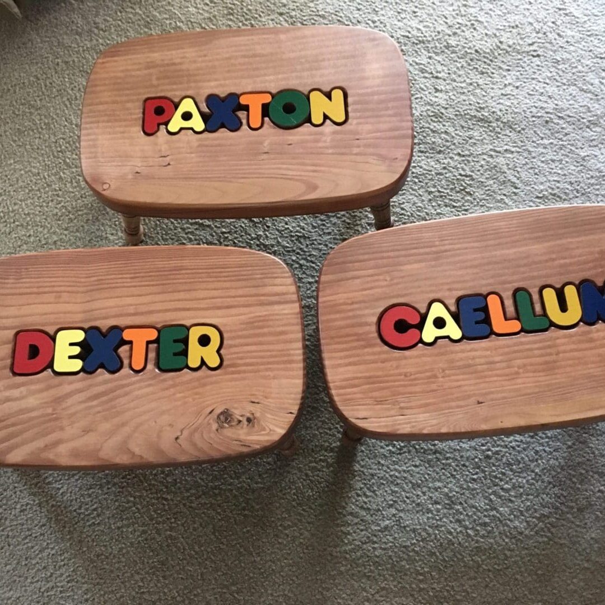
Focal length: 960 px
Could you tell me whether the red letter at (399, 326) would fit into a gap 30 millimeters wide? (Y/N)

N

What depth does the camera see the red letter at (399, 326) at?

1074 millimeters

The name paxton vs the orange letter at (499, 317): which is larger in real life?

the name paxton

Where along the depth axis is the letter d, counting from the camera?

1086 millimeters

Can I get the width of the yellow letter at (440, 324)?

42 millimeters

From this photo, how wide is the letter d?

45 millimeters

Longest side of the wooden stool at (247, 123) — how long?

407 millimeters

